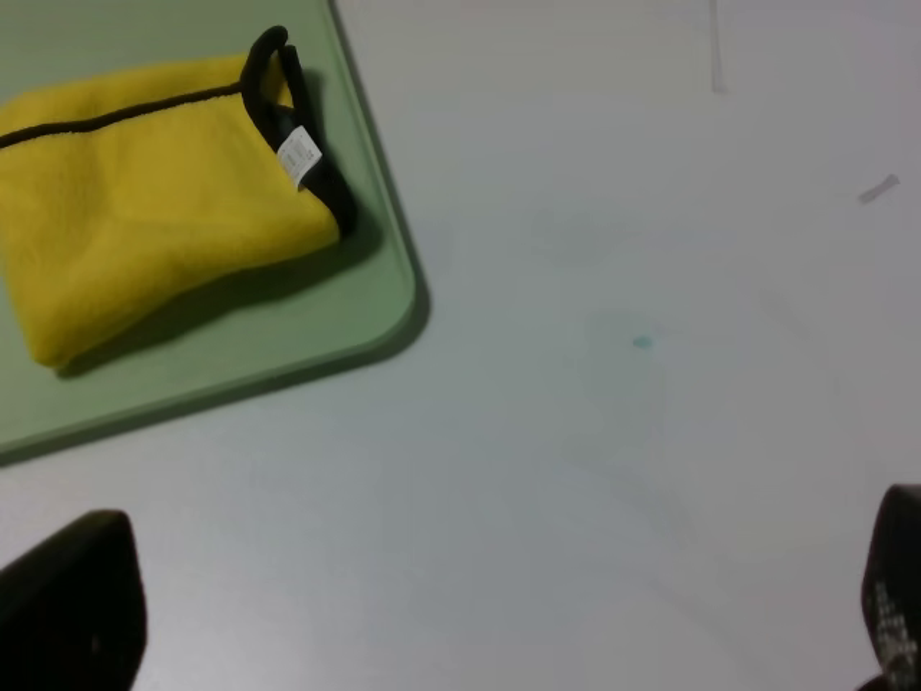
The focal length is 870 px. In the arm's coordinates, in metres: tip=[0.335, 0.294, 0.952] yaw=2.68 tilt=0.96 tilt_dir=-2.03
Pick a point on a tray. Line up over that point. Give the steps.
Tray: pixel (347, 311)
Where the gripper would land: below the image
Offset right in the image ≈ -0.065 m
Offset up in the image ≈ 0.210 m
Image right, in the arm's axes = (cos(yaw), sin(yaw)) = (cos(2.68), sin(2.68)) = (-0.895, 0.445)
Image up, in the arm's axes = (-sin(yaw), cos(yaw)) = (-0.445, -0.895)
Move = offset right · image right + offset up · image up = -0.065 · (-0.895, 0.445) + 0.210 · (-0.445, -0.895) = (-0.035, -0.217) m
New position = tip + move = (0.335, 0.294) + (-0.035, -0.217) = (0.300, 0.077) m
Length of the move = √((-0.035)² + (-0.217)²) = 0.220 m
Lined up before the move (within 0.02 m)? 0.220 ≥ 0.02, so no
